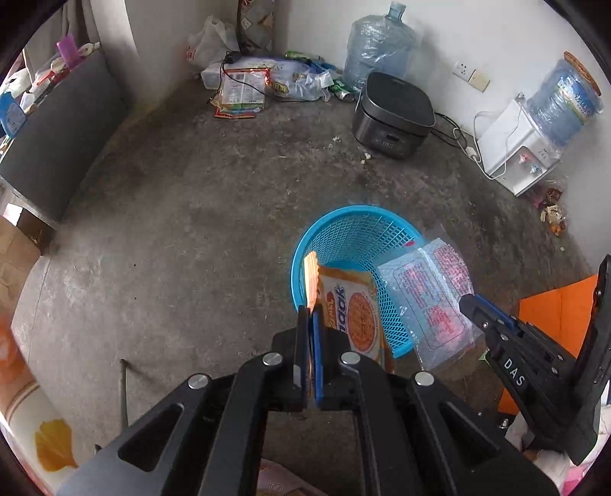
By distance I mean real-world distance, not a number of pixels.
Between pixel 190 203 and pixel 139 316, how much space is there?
32.9 centimetres

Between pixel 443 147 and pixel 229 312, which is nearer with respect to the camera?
pixel 229 312

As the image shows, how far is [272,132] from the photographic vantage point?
0.674m

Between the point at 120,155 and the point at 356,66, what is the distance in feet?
3.063

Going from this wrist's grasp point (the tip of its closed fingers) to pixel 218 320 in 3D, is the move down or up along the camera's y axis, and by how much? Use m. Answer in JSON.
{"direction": "down", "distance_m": 0.112}

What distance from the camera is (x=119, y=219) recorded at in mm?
530

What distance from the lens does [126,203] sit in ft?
1.794

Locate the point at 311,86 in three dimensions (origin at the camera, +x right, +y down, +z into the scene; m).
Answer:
(0.020, -0.623, 0.694)

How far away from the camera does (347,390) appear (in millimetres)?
69

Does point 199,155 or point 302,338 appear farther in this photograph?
point 199,155

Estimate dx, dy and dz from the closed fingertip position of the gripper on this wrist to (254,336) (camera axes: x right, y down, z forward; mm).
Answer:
(-114, 146, 367)

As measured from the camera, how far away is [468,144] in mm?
811

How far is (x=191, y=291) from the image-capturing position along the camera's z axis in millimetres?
508

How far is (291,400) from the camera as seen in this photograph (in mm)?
66

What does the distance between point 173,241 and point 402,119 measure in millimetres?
685

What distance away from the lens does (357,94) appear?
73.6 centimetres

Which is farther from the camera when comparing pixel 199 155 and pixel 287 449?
pixel 199 155

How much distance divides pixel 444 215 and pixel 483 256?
0.683 feet

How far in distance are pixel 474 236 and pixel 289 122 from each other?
0.743 meters

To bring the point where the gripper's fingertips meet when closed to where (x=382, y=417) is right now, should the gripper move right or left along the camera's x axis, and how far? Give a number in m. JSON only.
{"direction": "right", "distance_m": 0.021}

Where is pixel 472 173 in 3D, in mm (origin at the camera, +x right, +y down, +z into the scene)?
(695, -344, 751)

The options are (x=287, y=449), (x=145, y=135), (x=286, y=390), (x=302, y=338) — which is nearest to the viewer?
(x=286, y=390)

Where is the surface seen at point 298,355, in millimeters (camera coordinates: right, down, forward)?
(-3, 38, 85)

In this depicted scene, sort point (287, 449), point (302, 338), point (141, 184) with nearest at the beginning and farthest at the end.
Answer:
point (302, 338)
point (287, 449)
point (141, 184)

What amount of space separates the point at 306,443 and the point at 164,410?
561 mm

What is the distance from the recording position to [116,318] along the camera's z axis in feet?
1.499

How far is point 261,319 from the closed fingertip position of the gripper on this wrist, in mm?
407
